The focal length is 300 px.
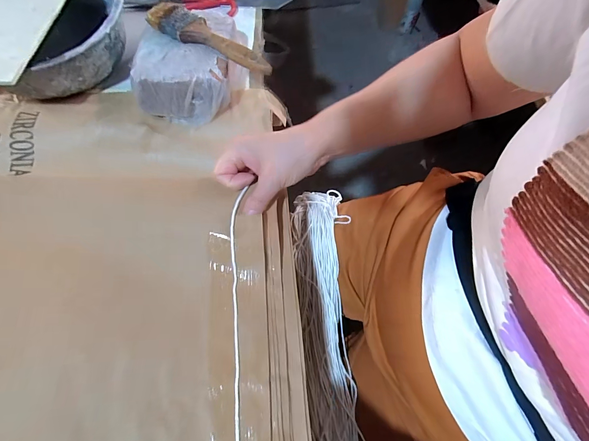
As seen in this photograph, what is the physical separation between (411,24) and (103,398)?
1.700m

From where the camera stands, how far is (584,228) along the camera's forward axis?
0.149 m

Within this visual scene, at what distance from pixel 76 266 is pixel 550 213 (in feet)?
1.230

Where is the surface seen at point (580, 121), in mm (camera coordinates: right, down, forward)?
(147, -51, 153)

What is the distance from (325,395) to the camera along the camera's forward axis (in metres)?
0.389

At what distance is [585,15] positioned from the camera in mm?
186

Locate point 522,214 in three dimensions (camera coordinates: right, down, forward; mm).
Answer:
(136, -4, 178)

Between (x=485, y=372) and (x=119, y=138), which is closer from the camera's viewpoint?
(x=485, y=372)

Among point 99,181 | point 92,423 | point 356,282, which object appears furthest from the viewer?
point 356,282

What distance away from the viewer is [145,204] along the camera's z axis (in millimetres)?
315

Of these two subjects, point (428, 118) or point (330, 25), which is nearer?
point (428, 118)

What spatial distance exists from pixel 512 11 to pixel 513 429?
1.082 ft

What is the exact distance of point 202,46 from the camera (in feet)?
1.231

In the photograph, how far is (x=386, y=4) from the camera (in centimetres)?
130.0

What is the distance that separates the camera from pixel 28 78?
35.3 centimetres

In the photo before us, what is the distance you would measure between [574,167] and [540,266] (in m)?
0.055

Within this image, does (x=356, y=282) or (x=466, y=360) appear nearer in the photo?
(x=466, y=360)

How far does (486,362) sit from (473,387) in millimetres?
24

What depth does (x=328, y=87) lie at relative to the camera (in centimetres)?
127.1

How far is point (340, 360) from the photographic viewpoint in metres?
0.411

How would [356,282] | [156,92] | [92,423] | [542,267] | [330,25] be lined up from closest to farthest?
[542,267] → [92,423] → [156,92] → [356,282] → [330,25]

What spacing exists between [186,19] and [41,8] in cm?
17.3

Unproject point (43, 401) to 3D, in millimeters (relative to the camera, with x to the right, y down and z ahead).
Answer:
(-198, 143, 236)
